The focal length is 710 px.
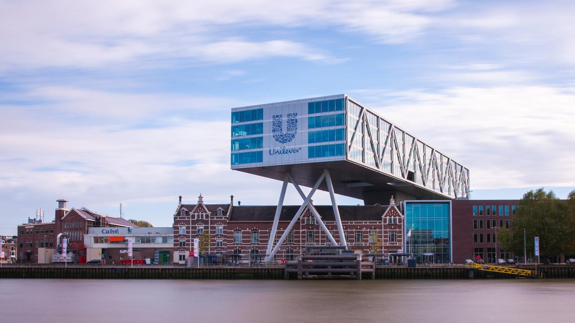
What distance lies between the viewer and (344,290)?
6919cm

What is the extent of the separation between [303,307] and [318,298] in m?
7.21

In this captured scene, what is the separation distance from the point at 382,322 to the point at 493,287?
33257 millimetres

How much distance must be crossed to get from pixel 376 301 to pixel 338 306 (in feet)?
16.9

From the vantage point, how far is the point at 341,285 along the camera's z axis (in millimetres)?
76875

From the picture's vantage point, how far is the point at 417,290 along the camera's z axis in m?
70.8

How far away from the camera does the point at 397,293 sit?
65.7 meters

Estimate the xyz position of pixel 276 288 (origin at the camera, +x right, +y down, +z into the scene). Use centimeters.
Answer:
(-113, 1307, 7319)

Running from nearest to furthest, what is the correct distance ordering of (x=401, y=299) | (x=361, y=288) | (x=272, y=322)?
1. (x=272, y=322)
2. (x=401, y=299)
3. (x=361, y=288)

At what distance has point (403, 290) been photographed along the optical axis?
70.7 meters

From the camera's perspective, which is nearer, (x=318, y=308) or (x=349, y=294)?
(x=318, y=308)

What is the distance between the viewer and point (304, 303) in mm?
56531

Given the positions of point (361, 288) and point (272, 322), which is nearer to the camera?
point (272, 322)

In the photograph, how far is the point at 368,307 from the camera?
5366cm

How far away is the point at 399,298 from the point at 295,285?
19.3 m

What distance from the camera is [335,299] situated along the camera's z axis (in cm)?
5944

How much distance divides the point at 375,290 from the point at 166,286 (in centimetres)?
2409

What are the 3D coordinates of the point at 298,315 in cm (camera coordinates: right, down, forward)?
(79, 1058, 4903)

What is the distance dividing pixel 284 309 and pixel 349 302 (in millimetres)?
7018

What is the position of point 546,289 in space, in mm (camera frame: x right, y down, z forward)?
(25642, 12721, 70750)

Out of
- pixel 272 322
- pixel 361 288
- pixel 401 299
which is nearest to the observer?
pixel 272 322

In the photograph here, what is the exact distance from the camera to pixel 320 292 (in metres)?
67.1
